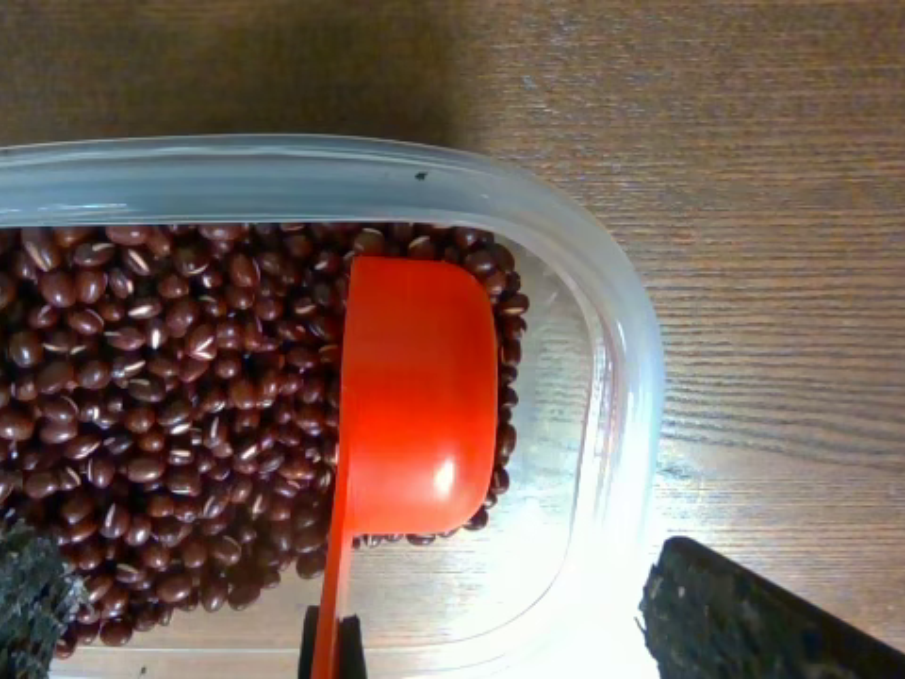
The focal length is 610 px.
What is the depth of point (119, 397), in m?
0.123
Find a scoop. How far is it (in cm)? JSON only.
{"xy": [417, 359], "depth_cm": 10.9}
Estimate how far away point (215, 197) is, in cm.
9.5
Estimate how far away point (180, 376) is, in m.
0.125
